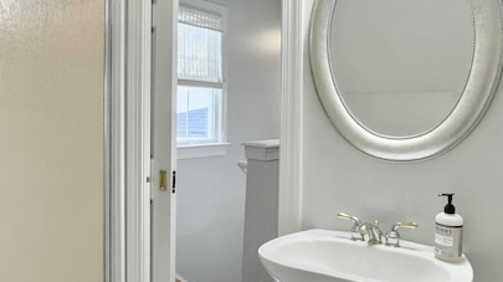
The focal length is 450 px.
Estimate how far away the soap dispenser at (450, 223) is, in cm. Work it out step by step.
Opposite edges: (450, 192), (447, 262)
True size ≈ 18.9 cm
Size in the image = √((450 - 447)² + (262 - 192)²) = 70 px
Depth = focal length × true size / size in the image = 450 × 18.9 / 70 = 121.5 cm
